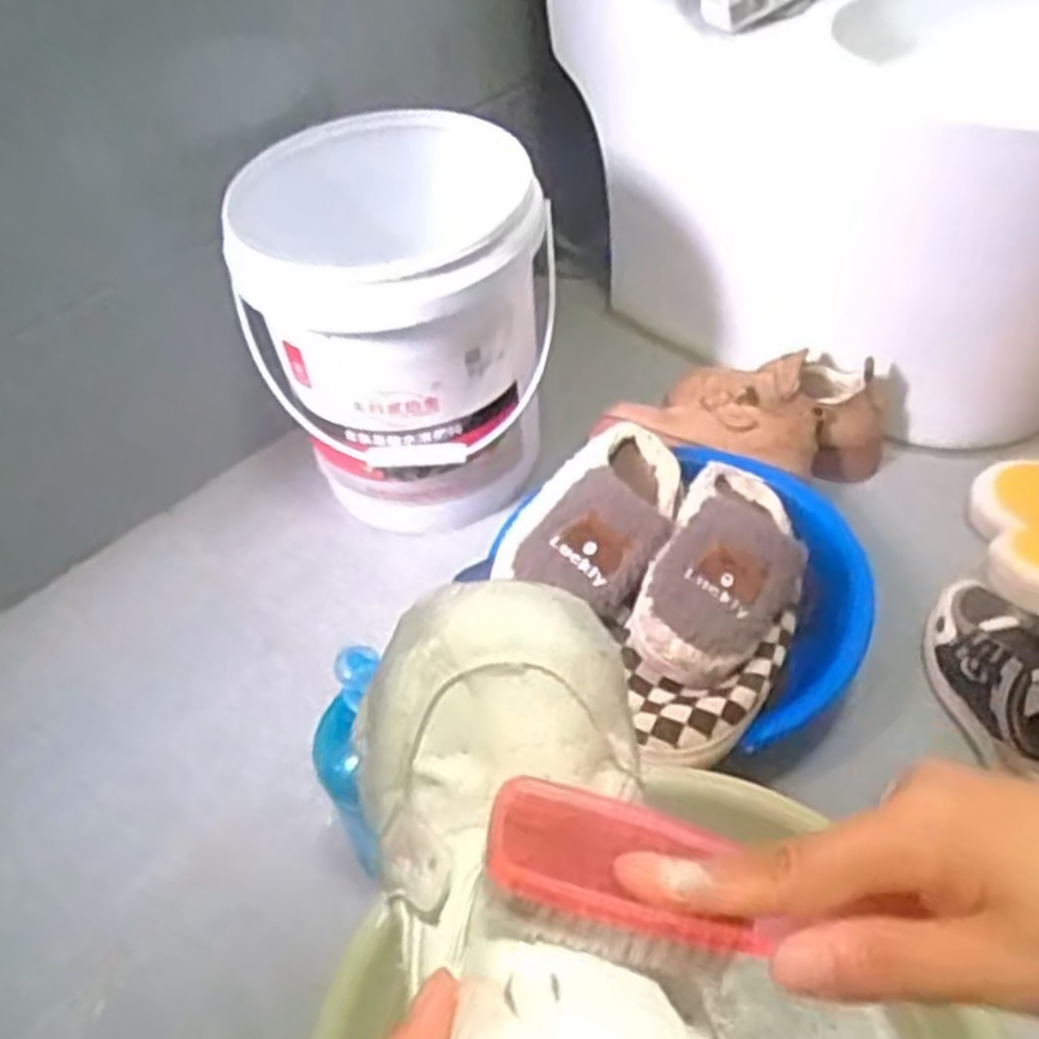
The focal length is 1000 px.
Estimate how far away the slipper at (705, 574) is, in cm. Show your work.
Edge pixels: (760, 479), (658, 676)
Real span parallel to the image plane ≈ 18.6 cm
Apparent span = √((760 − 658)² + (676 − 479)²) = 222 px
Depth = focal length × real span ÷ apparent span = 1000 × 18.6 ÷ 222 = 83.8 cm
